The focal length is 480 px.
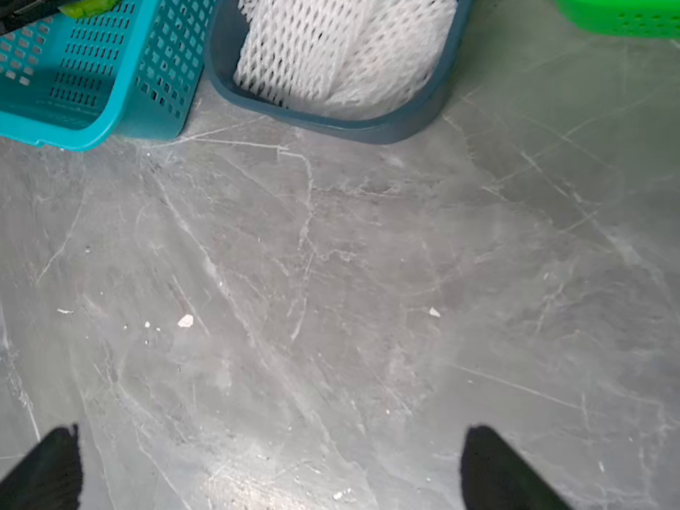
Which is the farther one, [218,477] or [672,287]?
[218,477]

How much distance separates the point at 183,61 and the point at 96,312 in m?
0.21

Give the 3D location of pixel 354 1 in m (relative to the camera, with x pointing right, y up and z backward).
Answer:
(0.008, 0.145, -0.281)

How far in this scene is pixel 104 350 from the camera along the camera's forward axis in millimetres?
378

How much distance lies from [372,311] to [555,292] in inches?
3.97

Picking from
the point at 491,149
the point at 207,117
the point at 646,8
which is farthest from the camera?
the point at 207,117

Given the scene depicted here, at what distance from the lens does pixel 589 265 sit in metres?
0.29

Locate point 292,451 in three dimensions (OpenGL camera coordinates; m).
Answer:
(-0.033, -0.114, -0.325)

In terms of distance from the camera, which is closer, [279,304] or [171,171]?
[279,304]

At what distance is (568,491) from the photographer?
28.5 cm

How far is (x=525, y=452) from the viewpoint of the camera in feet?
0.96

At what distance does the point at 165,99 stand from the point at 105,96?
4.89 inches

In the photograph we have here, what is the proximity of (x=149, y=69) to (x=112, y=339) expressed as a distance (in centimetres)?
20.5

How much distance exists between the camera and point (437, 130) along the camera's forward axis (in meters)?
0.32

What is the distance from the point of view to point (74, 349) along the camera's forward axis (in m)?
0.39

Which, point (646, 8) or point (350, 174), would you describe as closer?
point (646, 8)

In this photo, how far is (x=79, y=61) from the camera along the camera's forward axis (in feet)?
1.39

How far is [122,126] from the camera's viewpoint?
299mm

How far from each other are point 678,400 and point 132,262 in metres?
0.35

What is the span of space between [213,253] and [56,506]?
0.917 feet

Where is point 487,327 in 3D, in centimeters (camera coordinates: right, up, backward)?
(8.0, -3.5, -30.1)

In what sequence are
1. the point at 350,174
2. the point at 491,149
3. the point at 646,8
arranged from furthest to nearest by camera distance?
the point at 350,174, the point at 491,149, the point at 646,8

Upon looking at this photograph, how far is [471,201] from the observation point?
310mm
